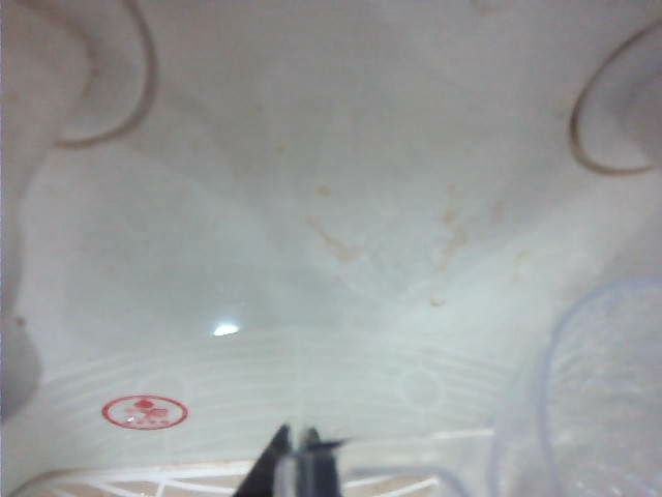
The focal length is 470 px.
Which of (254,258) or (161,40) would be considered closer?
(161,40)

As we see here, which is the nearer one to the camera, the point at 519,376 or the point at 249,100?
the point at 249,100

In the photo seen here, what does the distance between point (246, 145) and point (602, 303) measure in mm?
107

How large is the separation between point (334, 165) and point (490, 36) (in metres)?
0.033

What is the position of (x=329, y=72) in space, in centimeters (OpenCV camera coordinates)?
(-0.2, -2.8, 7.4)

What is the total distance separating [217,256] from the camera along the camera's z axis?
102 mm

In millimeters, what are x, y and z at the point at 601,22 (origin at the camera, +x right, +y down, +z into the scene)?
(40, -35, 72)

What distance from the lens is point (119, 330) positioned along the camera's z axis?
0.393 feet

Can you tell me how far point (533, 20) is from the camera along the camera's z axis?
2.79 inches

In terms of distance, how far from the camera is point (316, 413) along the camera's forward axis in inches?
6.60

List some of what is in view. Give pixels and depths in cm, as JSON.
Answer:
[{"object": "plastic mug", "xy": [605, 405], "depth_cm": 17.7}]

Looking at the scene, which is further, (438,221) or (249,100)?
(438,221)

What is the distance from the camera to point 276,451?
86 mm

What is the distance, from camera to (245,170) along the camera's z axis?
86 millimetres

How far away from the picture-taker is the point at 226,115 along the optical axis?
0.078 m

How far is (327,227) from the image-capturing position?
0.325 feet

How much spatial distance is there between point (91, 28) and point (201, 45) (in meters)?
0.015
